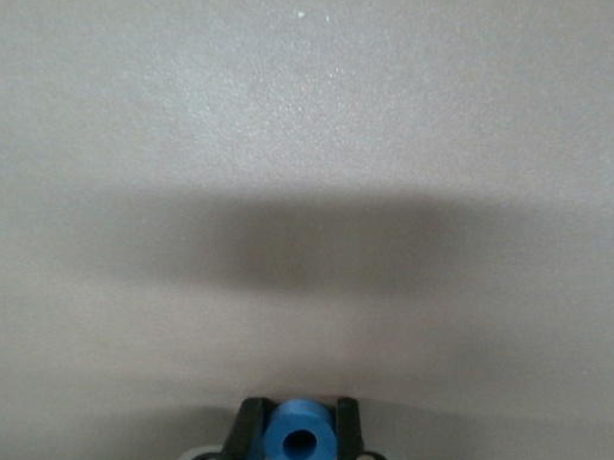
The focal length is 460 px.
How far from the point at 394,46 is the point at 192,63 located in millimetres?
61

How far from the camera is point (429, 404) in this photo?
0.504ft

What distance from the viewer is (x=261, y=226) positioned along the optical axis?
0.15m

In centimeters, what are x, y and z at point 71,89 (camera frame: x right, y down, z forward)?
(-7.1, -4.3, 14.5)

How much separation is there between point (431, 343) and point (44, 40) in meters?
0.15

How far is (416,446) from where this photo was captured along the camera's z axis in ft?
0.51

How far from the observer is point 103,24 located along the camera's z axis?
142mm

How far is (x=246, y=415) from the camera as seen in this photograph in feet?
0.48

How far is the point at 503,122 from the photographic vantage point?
14.0cm

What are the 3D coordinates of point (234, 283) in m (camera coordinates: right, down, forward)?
(-0.023, 0.017, 0.151)

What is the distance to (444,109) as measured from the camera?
0.14 m

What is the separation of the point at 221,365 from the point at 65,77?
4.02 inches

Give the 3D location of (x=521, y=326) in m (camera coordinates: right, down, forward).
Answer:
(0.071, 0.032, 0.149)

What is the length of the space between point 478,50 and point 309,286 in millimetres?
88

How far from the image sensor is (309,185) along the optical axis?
145 millimetres

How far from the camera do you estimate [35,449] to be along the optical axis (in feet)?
0.53

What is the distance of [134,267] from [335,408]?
8.2 centimetres

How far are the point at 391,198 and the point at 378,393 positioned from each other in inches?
2.59
